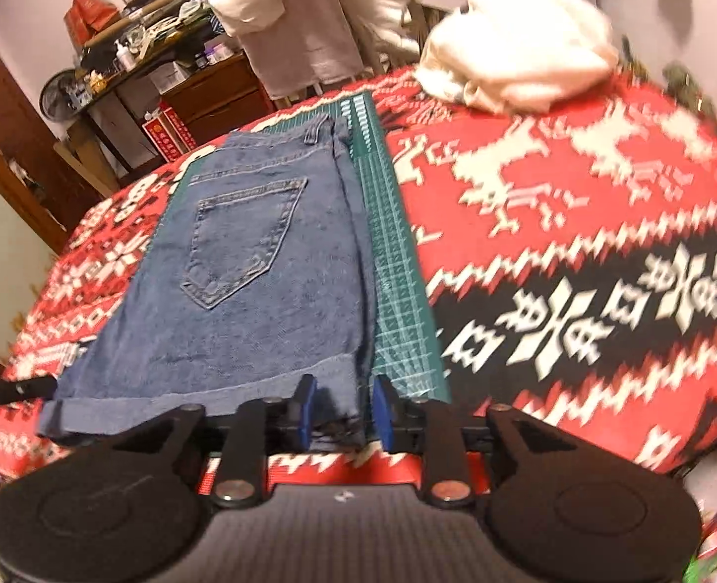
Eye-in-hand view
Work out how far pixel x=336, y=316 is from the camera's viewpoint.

0.212 m, roughly.

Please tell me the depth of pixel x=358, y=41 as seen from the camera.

Estimated at 0.787 m.

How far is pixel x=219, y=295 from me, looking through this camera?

Maybe 0.259 m.

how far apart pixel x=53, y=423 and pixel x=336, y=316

Looks like 0.250 m.

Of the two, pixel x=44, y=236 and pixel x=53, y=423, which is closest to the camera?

Going with pixel x=53, y=423.

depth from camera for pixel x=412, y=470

Its depth is about 0.157 m.

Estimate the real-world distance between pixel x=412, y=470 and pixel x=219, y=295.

0.182 m

